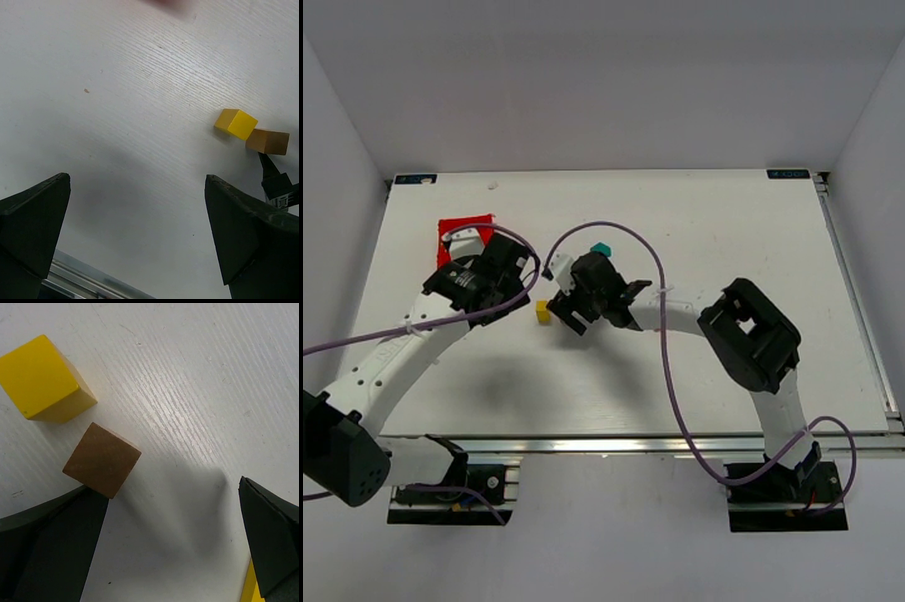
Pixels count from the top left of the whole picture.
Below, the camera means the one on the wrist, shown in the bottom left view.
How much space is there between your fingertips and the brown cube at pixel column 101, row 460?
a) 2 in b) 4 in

a

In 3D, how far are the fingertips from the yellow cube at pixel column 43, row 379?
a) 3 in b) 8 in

a

